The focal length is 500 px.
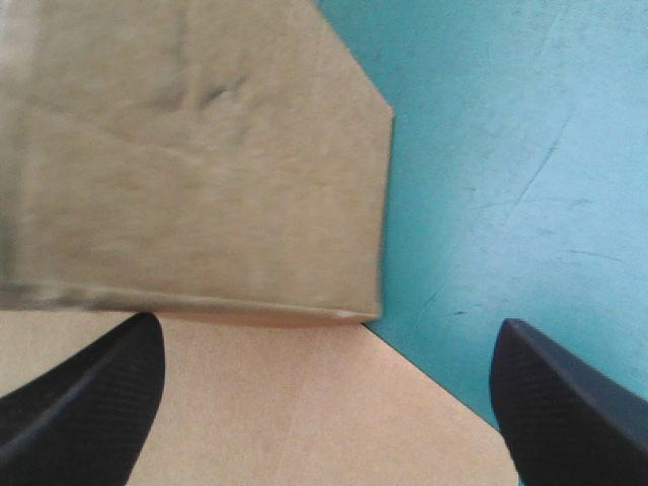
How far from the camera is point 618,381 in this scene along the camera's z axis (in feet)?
0.630

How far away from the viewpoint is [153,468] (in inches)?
10.46

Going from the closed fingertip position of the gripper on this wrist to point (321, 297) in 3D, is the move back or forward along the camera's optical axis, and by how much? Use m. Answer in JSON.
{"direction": "forward", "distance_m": 0.058}

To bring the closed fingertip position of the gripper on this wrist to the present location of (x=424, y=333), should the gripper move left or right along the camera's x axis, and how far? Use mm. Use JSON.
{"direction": "right", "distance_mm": 44}

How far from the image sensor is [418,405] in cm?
21.9

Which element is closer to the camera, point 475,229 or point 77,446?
point 77,446

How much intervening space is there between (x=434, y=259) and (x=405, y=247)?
0.015 m

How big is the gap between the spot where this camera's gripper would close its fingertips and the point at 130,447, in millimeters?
47

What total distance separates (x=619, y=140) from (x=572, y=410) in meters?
0.156

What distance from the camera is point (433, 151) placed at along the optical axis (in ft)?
0.773

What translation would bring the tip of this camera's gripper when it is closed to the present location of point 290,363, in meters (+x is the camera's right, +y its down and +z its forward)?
(-0.017, 0.039, 0.123)

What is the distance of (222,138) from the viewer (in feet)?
0.421

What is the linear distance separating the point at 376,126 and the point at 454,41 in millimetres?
61

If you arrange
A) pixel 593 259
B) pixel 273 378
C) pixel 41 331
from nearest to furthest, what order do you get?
pixel 593 259
pixel 273 378
pixel 41 331

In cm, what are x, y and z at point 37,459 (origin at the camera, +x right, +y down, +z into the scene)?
(-4.0, 3.4, 7.1)

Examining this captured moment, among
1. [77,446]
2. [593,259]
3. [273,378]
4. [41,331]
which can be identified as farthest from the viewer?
[41,331]

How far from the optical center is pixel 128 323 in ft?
0.362

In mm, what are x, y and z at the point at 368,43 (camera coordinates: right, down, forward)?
(24, -91, 259)

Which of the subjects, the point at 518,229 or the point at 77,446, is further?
the point at 518,229

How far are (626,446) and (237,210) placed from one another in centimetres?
9.8

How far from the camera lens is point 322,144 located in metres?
0.178

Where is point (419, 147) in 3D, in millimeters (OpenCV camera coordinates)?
(46, -34, 238)

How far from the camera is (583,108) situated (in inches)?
8.37

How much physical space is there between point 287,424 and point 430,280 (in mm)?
98

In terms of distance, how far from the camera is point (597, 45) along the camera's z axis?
215 millimetres

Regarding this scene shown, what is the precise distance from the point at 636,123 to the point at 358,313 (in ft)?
0.448
